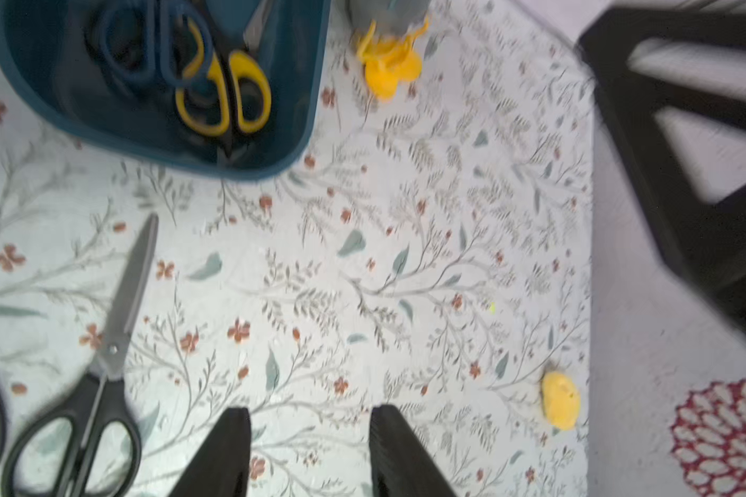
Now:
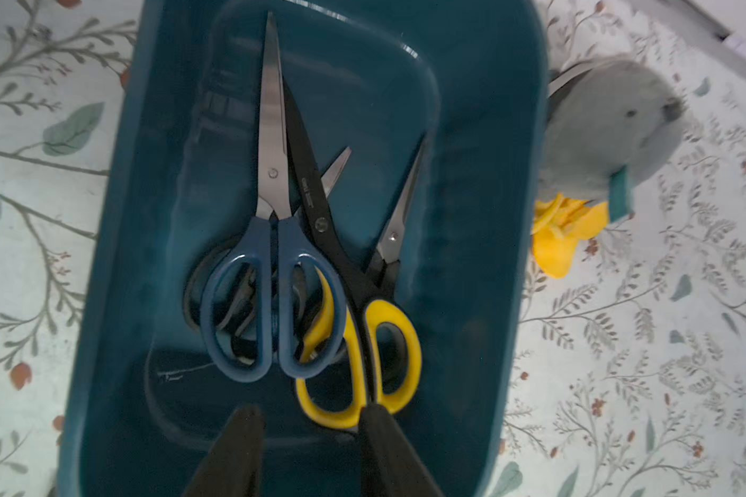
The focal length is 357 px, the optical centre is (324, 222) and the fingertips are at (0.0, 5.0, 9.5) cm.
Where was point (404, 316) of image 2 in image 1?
[260, 70]
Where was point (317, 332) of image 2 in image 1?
[192, 68]
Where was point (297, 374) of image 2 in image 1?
[176, 84]
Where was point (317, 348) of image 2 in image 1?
[192, 77]
